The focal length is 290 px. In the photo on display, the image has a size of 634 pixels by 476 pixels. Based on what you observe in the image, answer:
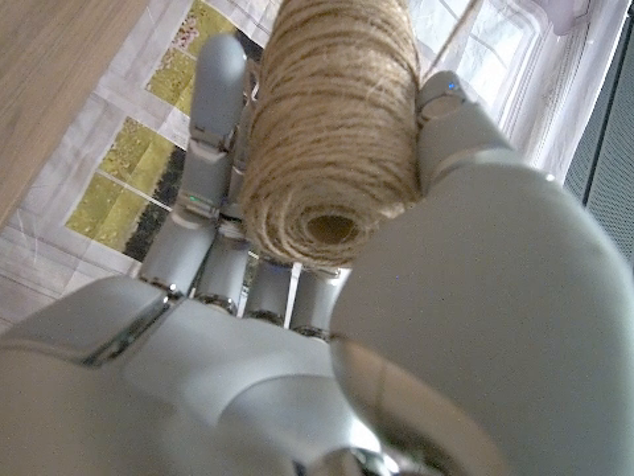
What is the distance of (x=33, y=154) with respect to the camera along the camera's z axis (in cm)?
30.1

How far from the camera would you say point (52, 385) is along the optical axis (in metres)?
0.045

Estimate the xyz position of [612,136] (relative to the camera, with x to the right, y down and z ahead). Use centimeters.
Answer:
(132.9, -42.1, 148.1)

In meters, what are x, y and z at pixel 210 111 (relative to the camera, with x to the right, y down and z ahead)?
(-0.034, -0.037, 0.092)

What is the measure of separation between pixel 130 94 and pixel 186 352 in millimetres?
429

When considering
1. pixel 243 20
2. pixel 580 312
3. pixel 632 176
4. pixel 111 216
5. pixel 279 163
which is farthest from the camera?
pixel 632 176

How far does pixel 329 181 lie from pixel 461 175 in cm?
3.2

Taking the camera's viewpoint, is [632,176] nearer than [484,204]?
No

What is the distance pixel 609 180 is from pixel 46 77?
195.0 centimetres

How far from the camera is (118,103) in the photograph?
0.367 metres

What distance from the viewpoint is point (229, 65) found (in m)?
0.087

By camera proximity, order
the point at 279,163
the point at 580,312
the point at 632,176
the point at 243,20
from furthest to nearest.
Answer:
the point at 632,176, the point at 243,20, the point at 279,163, the point at 580,312

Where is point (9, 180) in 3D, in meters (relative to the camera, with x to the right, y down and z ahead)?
(-0.325, -0.056, 0.283)

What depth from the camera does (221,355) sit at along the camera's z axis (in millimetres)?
67

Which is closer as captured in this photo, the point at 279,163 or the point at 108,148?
the point at 279,163

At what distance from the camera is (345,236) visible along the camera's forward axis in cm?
9.9

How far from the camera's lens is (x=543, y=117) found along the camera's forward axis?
0.691 meters

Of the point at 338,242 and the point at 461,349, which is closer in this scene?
the point at 461,349

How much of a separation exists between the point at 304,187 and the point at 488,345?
0.055 metres

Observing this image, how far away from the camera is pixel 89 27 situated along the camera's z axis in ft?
0.971

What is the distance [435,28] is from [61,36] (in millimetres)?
586

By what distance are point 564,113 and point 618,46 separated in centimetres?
149.2

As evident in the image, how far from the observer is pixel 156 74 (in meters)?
0.388
